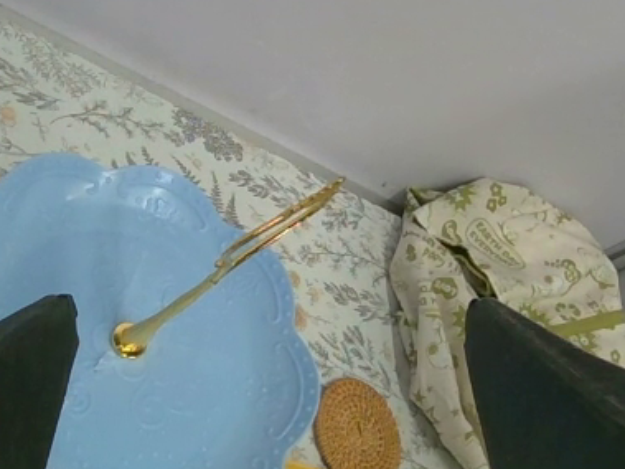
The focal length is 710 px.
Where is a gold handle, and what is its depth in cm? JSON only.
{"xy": [131, 332], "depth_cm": 26.3}
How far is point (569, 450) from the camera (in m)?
0.096
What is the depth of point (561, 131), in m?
0.765
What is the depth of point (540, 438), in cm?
10.6
